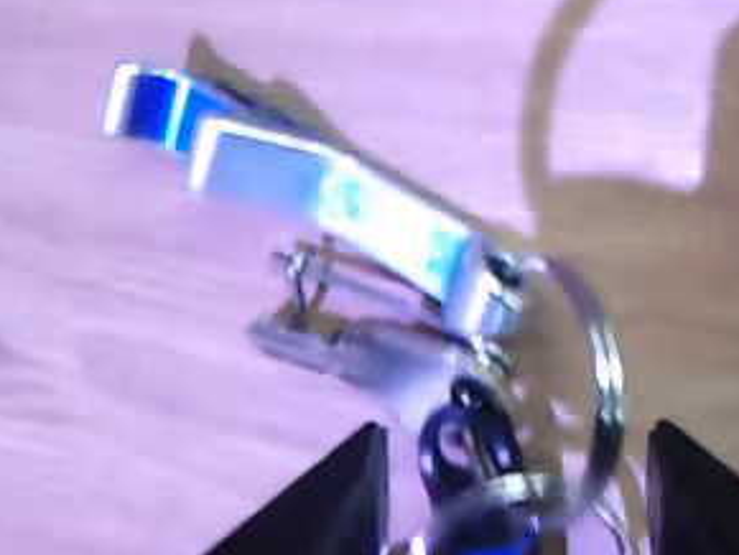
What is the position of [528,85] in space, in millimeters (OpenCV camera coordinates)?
(20, -25, 146)

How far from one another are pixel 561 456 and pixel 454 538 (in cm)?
1.8

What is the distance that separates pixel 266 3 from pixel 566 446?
0.246ft

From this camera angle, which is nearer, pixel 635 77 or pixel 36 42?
pixel 635 77

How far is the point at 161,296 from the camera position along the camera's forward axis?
19.1cm

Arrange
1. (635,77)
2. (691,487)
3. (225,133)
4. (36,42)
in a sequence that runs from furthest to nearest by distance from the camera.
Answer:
(36,42), (225,133), (635,77), (691,487)

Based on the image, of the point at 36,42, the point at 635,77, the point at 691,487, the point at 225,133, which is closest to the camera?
the point at 691,487

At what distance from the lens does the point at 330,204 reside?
6.45 inches

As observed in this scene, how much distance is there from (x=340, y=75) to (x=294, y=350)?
4.2 cm

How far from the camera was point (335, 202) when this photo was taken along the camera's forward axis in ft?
0.536

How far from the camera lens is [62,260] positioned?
201mm

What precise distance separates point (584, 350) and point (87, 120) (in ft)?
0.293

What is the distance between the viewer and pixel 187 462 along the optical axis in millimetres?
197

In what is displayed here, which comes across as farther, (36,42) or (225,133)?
(36,42)

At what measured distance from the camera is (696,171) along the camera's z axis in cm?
13.7

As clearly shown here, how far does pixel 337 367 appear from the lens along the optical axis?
6.73 inches

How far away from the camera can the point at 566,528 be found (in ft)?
0.523

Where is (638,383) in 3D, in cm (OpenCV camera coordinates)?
(3.5, 1.4, 14.8)

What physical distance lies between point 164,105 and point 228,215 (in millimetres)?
19

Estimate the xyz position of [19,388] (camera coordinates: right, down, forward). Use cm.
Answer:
(-6.1, 1.9, 21.5)

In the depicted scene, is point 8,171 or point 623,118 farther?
point 8,171

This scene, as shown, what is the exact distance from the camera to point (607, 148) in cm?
14.2

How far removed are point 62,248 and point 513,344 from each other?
0.084 m
